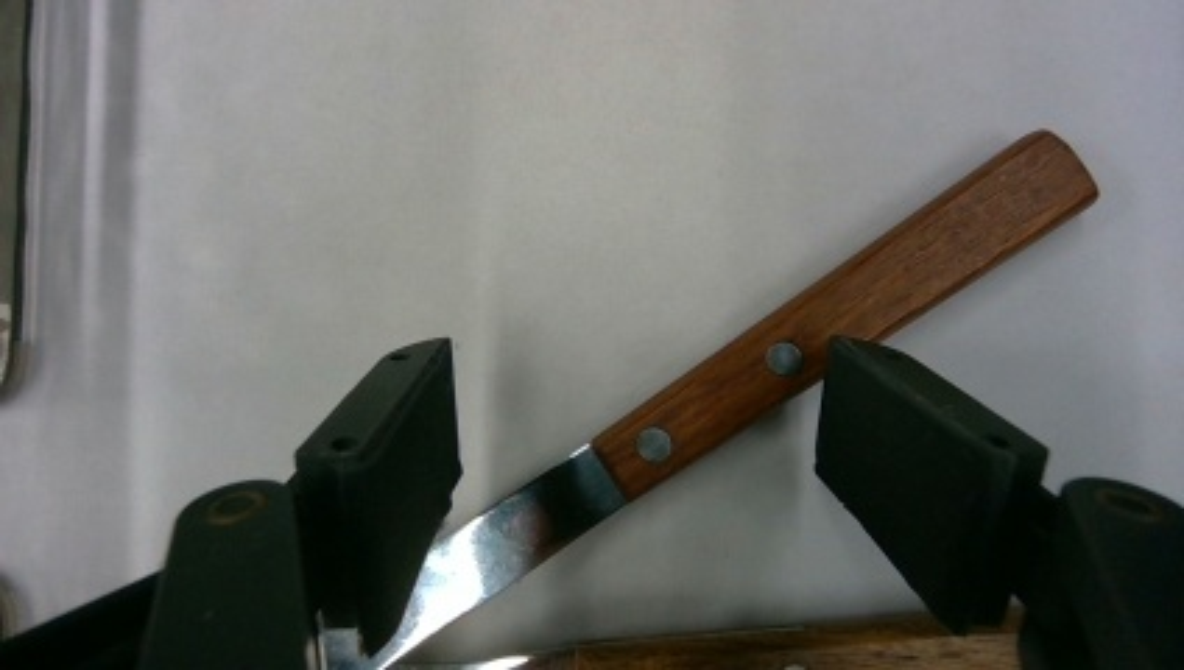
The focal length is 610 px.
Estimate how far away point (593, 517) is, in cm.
10.9
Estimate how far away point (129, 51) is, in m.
0.132
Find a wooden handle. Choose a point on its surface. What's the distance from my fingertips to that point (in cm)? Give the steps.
Where the fingertips would meet: pixel (643, 375), depth ≈ 11.4 cm
Wooden handle: pixel (1034, 188), depth ≈ 10.3 cm
Ahead = object depth - fingertip depth = 10.3 - 11.4 = -1.1 cm
Right of the fingertips ≈ 6.6 cm
Down from the fingertips ≈ -3.3 cm
Straight-line distance = √(ahead² + right² + down²) = √((-1.1)² + 6.6² + (-3.3)²) = 7.5 cm
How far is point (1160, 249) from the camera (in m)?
0.110
